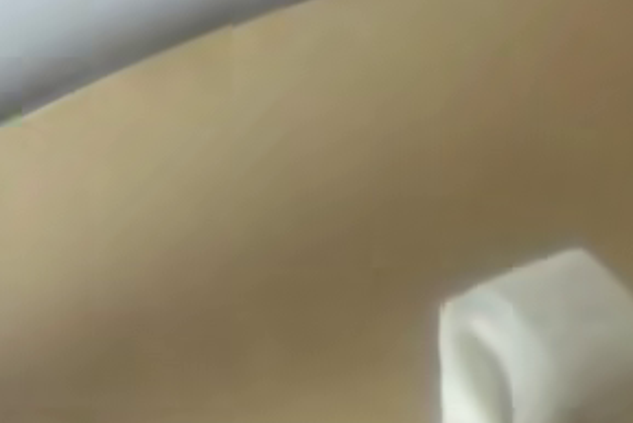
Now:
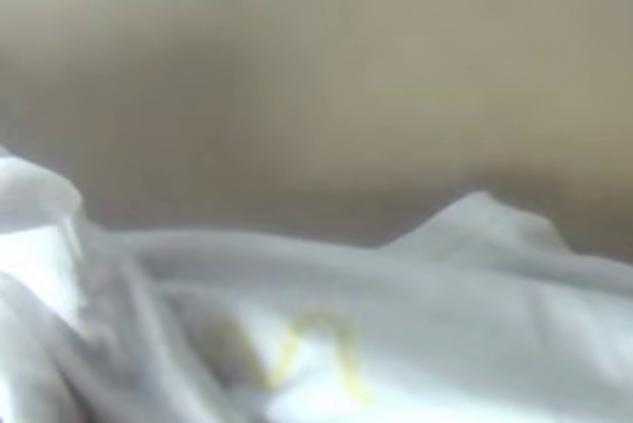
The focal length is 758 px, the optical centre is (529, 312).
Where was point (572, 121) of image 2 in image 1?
out of view
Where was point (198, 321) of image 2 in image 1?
out of view
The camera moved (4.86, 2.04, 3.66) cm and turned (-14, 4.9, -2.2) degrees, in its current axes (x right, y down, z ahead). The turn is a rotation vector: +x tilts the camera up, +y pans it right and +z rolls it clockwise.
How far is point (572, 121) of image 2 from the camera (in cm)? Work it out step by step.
Match in image 1: out of view, so can't triangulate
Depth ≈ 29.1 cm
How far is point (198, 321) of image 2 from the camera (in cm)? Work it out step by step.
Match in image 1: out of view, so can't triangulate
Depth ≈ 20.3 cm
